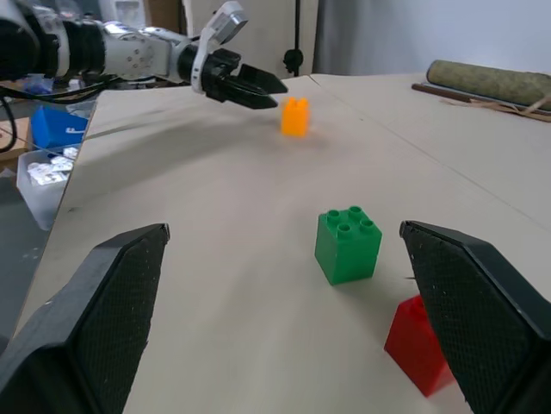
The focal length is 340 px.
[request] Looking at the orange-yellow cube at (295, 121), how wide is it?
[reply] 0.034 m
